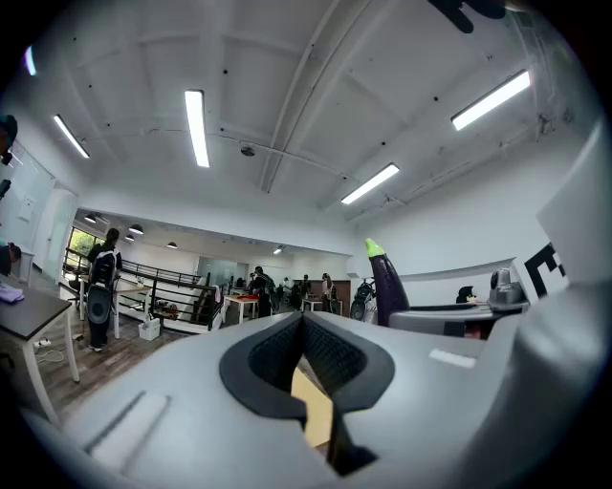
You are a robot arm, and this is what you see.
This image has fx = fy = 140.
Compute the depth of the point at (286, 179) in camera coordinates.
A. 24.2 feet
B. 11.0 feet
B.
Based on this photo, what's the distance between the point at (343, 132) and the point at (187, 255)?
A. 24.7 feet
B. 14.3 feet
A.
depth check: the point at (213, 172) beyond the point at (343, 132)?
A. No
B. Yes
B.
